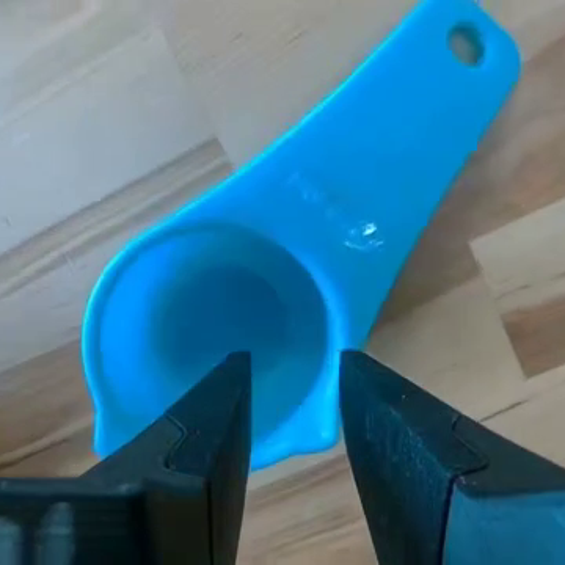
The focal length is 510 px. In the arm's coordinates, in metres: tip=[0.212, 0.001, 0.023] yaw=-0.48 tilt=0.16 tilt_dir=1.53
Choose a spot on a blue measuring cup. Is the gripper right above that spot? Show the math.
Blue measuring cup: at (259, 275)
Where the gripper would land: (300, 347)
Error right in the picture ≈ -0.011 m
Error up in the picture ≈ 0.017 m
Picture right, in the arm's axes = (cos(yaw), sin(yaw)) = (cos(-0.48), sin(-0.48)) = (0.887, -0.462)
Picture up, in the arm's axes = (-sin(yaw), cos(yaw)) = (0.462, 0.887)
Move = error right × picture right + error up × picture up = -0.011 × (0.887, -0.462) + 0.017 × (0.462, 0.887) = (-0.002, 0.020) m
Goal = tip + move = (0.212, 0.001) + (-0.002, 0.020) = (0.210, 0.021) m
Distance to move = √((-0.002)² + 0.020²) = 0.02010 m
Lined up (within 0.02 m)? 0.02010 ≥ 0.02, so no
